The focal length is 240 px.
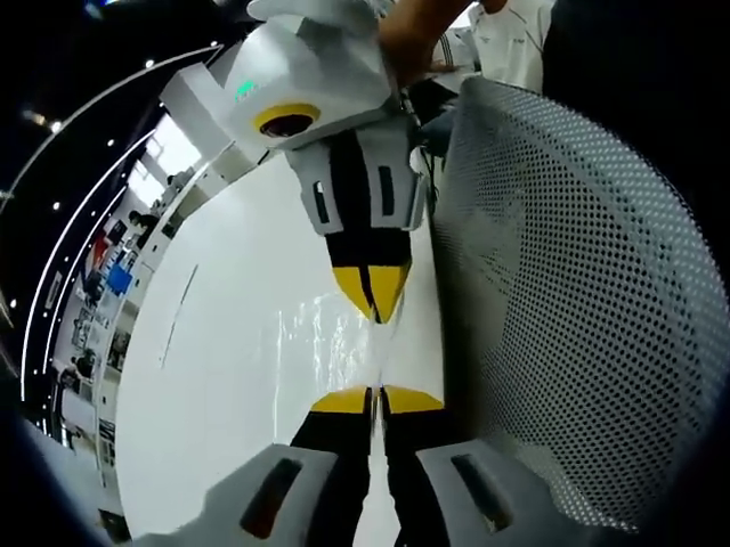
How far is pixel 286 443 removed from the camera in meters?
0.189

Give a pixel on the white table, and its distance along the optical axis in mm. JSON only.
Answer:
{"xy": [216, 376], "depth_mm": 279}

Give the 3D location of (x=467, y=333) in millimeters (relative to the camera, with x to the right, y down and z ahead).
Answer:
(78, 48, 184)

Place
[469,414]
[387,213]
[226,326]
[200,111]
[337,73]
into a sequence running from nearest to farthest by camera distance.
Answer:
[337,73] → [387,213] → [469,414] → [226,326] → [200,111]

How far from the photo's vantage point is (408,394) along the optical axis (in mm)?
94

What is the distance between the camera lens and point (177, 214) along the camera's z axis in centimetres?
217.0

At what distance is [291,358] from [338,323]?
68 mm

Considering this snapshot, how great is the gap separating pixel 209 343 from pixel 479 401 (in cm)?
39.4

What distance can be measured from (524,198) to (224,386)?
0.385 m

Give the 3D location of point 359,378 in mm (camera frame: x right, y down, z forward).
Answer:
(-11, 94, 204)

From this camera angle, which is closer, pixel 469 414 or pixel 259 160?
pixel 469 414

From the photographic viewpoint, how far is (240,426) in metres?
0.218

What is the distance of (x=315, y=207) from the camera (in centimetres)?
14.7

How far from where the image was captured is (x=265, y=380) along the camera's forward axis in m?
0.243

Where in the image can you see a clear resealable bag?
[325, 342]

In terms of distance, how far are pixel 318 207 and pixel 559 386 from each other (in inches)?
6.98

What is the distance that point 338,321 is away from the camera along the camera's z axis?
248mm

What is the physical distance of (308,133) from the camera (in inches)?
4.17

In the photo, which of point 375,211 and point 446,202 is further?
point 446,202
